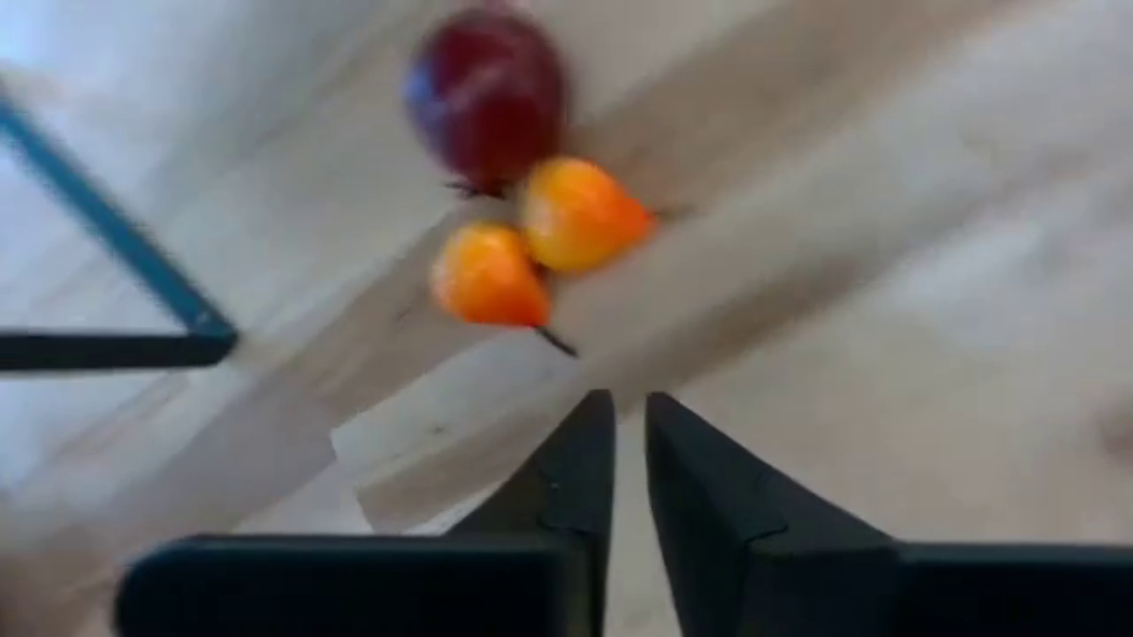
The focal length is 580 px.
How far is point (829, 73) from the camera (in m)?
0.164
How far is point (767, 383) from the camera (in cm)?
16.8
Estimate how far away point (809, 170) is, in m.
0.165
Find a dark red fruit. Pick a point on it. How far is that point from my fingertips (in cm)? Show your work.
Where the fingertips would meet: pixel (623, 423), depth ~ 11.0 cm
Dark red fruit: pixel (487, 92), depth ~ 15.1 cm
Ahead = object depth - fingertip depth = 15.1 - 11.0 = 4.1 cm
Right of the fingertips ~ -3.2 cm
Down from the fingertips ~ -8.0 cm
Distance = sqrt(ahead**2 + right**2 + down**2) = sqrt(4.1**2 + (-3.2)**2 + (-8.0)**2) = 9.5 cm
